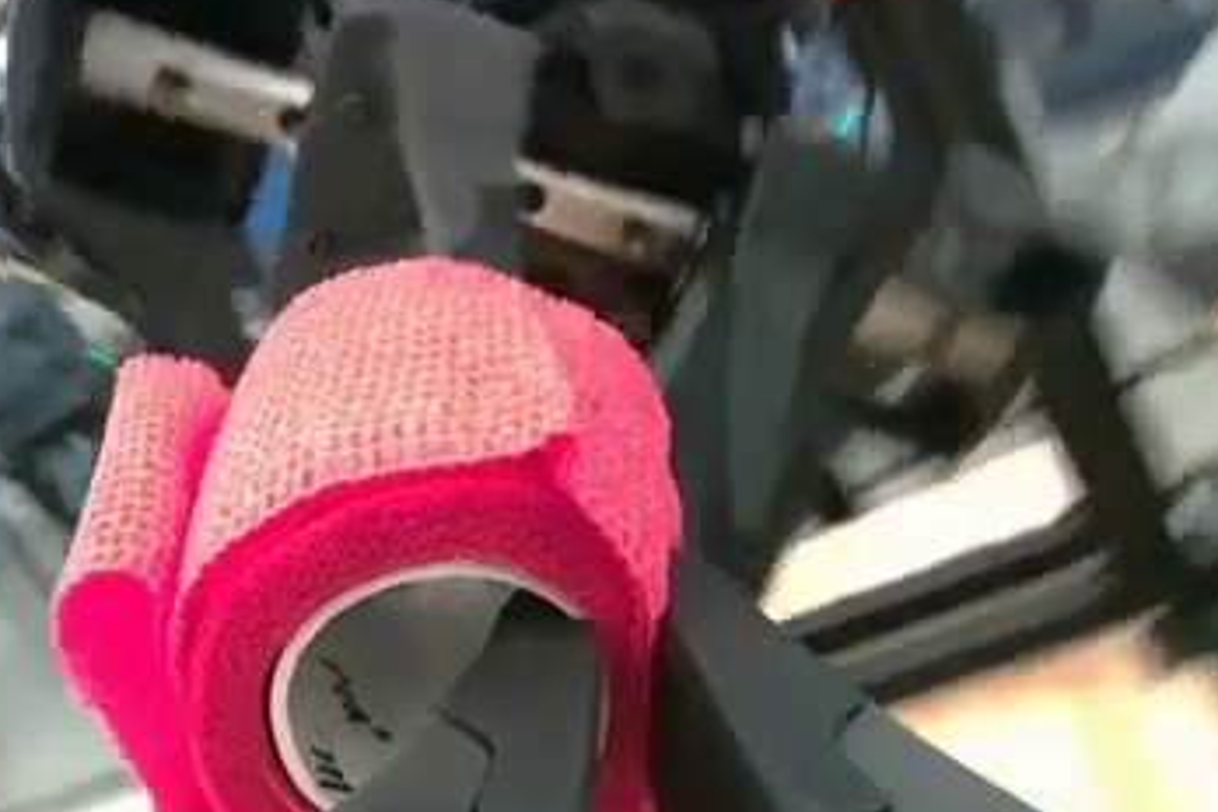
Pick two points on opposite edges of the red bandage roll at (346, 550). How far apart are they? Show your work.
True size ≈ 5.4 cm
Edges: (82, 526), (667, 580)
Apparent size = √((667 - 82)² + (580 - 526)²) = 587 px
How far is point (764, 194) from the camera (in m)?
0.174
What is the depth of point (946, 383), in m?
0.217
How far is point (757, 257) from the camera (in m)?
0.169
